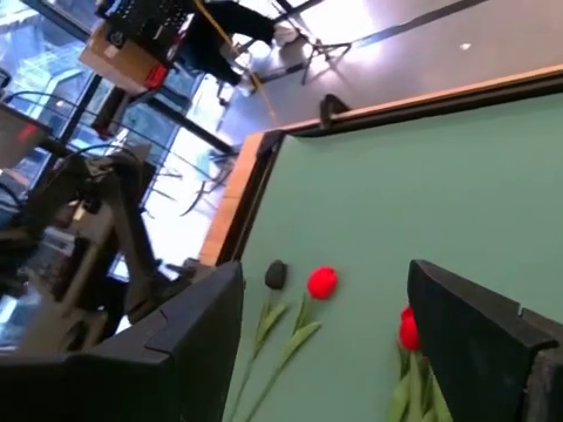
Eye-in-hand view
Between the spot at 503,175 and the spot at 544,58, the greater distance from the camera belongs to the spot at 544,58.
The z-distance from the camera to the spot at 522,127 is 42.9 cm.
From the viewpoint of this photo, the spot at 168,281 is 66.7 cm away.
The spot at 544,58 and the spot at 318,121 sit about 126.2 cm from each other.
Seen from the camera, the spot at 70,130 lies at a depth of 326.4 cm.
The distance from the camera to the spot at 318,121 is 69.2 cm.
